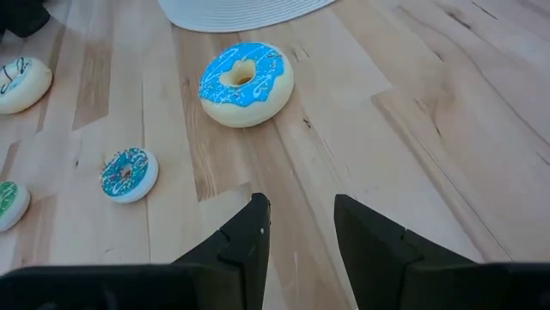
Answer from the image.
Reading the scene right to left like a line of text, which comes first, the small white donut at (x=26, y=76) or the blue iced donut at (x=228, y=94)?
the blue iced donut

Suppose the lens is sharp at the distance of the blue iced donut at (x=228, y=94). Is the small white donut at (x=26, y=76) blurry from being behind the focus or in front of the focus?
behind the focus

A sideways reach starts at the blue iced donut at (x=228, y=94) and ends at the small white donut at (x=26, y=76). Which image direction is that, right or left?
left

Under the convention that brightness falls off with distance from the lens in a depth image, which object shows up more dimly, the small white donut at (x=26, y=76) or the blue iced donut at (x=228, y=94)?
the small white donut

